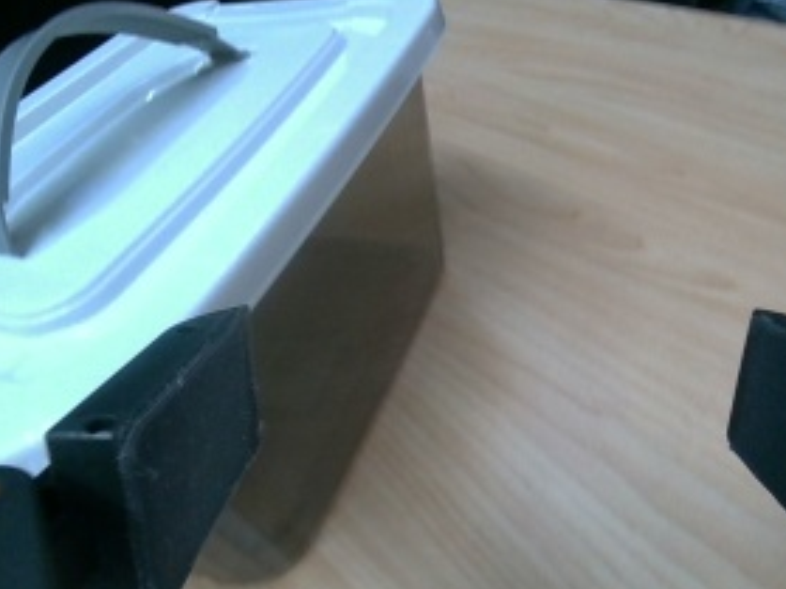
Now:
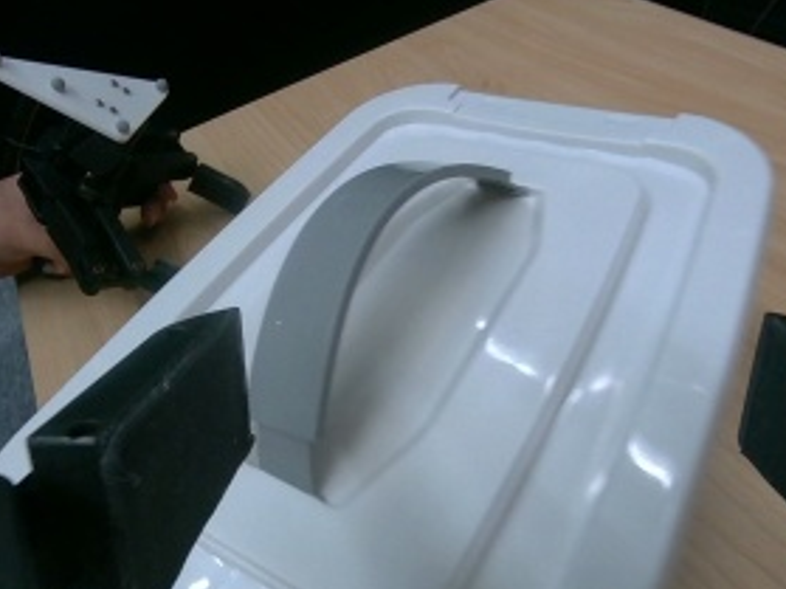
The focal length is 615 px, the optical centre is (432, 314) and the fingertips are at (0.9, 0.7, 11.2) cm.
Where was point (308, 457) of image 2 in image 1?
out of view
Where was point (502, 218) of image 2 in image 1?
[219, 71]
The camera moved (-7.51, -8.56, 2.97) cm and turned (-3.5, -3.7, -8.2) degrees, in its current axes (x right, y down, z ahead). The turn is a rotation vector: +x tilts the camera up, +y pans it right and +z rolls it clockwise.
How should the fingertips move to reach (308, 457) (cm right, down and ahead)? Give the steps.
Match in image 1: out of view, so can't triangulate
Depth by eye ≈ 14.3 cm
Right of the camera = (x − centre x) × depth / focal length = (308 − 432) × 14.3 / 615 = -2.9 cm
Down from the camera = (y − centre y) × depth / focal length = (457 − 314) × 14.3 / 615 = 3.3 cm
Offset = (right, down, depth) − fingertips = (-2.9, 3.3, 14.3) − (0.9, 0.7, 11.2) = (-3.8, 2.6, 3.1) cm
Between the fingers? no
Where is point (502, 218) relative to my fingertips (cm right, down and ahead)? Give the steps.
Match in image 1: (219, 71)
Lens distortion: small
Corrected for the turn = (219, 71) rotated by (3.5, 3.7, 8.2) degrees = (297, 6)
Parallax in y = 6 − 218 = -212 px
Pixels from centre = 6 − 314 = -308 px
Depth = (focal length × move down − pixels from centre × move ahead) / parallax = (615 × (-8.56) − (-308) × 2.97) / (-212) = (-5264.4 − (-914.76)) / (-212) = -4349.64 / (-212) = 20.5 cm
Right of the camera = (x − centre x) × depth / focal length = (502 − 432) × 20.5 / 615 = 2.3 cm
Down from the camera = (y − centre y) × depth / focal length = (218 − 314) × 20.5 / 615 = -3.2 cm
Offset = (right, down, depth) − fingertips = (2.3, -3.2, 20.5) − (0.9, 0.7, 11.2) = (1.4, -3.9, 9.3) cm
Between the fingers? no
